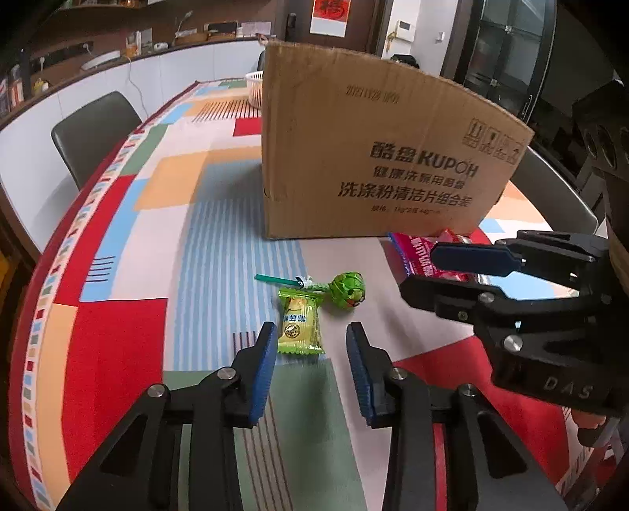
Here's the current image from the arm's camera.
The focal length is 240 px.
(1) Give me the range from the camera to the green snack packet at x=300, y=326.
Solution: 14.2 cm
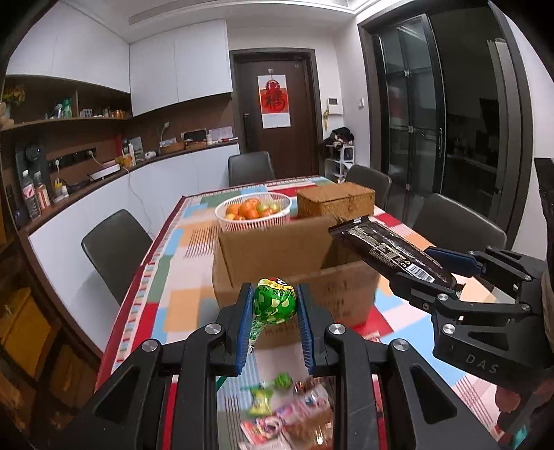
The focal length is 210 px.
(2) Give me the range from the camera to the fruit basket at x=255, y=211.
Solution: 62.6 cm
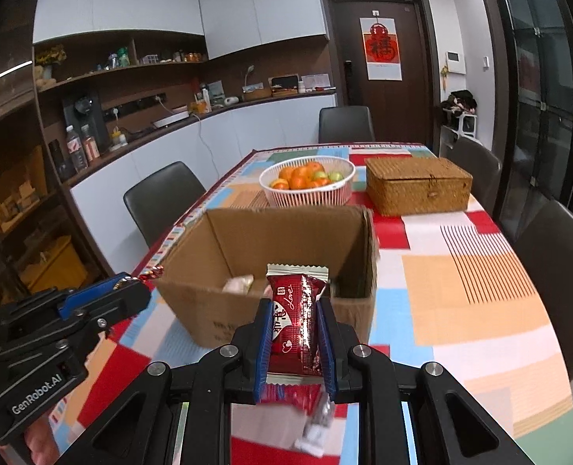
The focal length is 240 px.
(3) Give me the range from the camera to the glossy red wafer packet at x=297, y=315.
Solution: 10.3 cm
